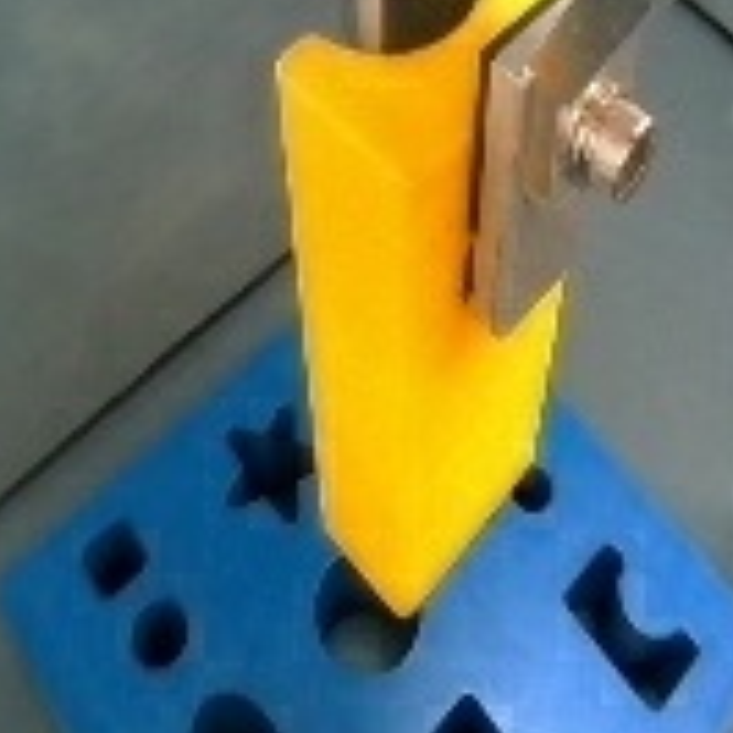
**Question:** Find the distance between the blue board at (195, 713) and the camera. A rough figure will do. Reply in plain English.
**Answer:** Maybe 33 centimeters.

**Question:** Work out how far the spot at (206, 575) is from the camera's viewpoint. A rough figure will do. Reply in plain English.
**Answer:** 35 centimeters, roughly.

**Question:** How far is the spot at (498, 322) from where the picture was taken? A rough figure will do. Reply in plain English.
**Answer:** Around 14 centimeters.

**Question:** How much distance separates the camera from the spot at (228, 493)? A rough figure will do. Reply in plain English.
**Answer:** The camera is 37 centimeters from the spot at (228, 493).

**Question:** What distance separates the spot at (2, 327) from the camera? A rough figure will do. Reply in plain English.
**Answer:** The spot at (2, 327) sits about 46 centimeters away.

